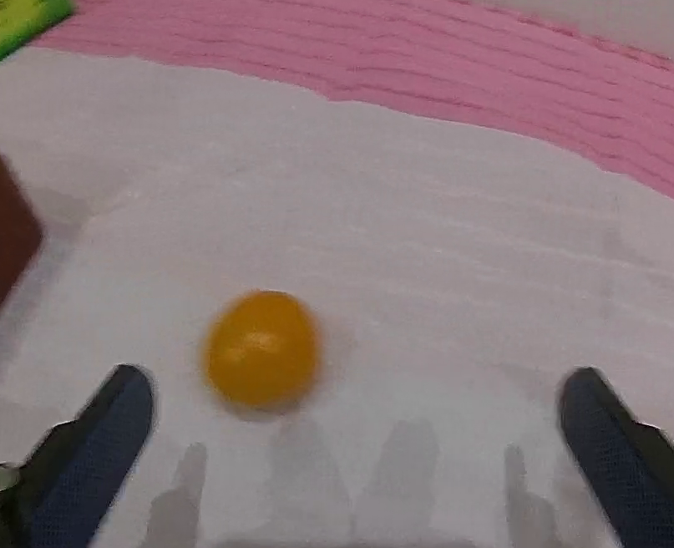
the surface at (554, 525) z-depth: 14.1 centimeters
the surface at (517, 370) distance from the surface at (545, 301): 3.2 centimeters
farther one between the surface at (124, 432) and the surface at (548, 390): the surface at (548, 390)
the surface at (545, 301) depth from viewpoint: 18.8 centimeters
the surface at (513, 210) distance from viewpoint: 21.3 centimeters
